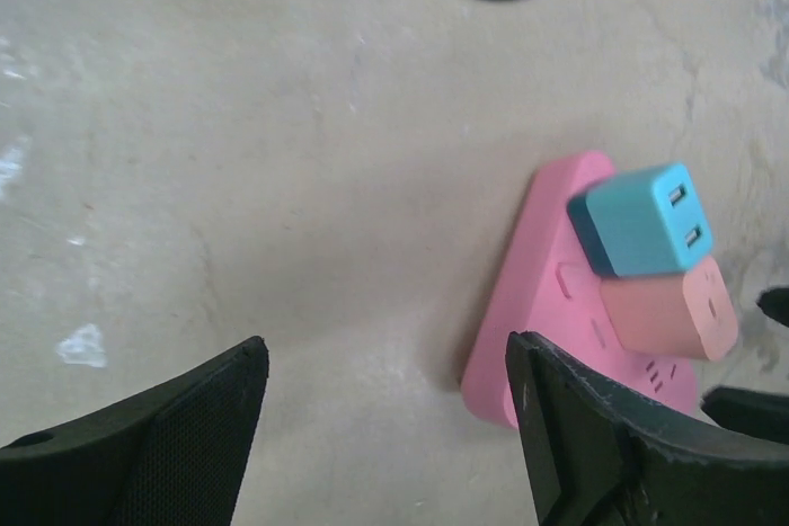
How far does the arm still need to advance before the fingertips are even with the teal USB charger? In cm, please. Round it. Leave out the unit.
6

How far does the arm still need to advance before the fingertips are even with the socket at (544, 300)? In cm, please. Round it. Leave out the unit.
5

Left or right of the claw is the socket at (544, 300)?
right

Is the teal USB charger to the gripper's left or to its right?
right

